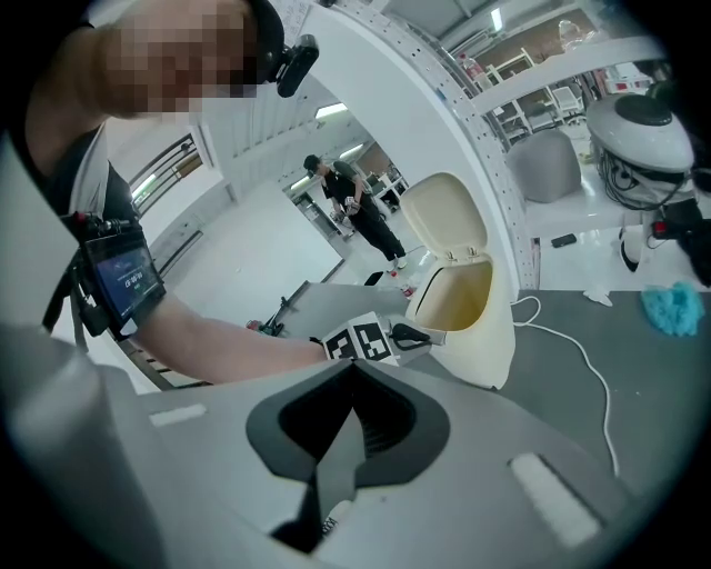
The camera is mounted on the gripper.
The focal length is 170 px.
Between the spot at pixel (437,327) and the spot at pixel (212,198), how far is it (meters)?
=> Estimated: 4.401 m.
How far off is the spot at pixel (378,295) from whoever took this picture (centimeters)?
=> Estimated at 148.8 cm.
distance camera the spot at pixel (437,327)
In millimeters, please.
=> Roughly 501 mm.
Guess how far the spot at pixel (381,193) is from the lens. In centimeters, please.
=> About 443.9 cm from the camera.
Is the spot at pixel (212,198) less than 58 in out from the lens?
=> No
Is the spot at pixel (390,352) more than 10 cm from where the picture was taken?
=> Yes
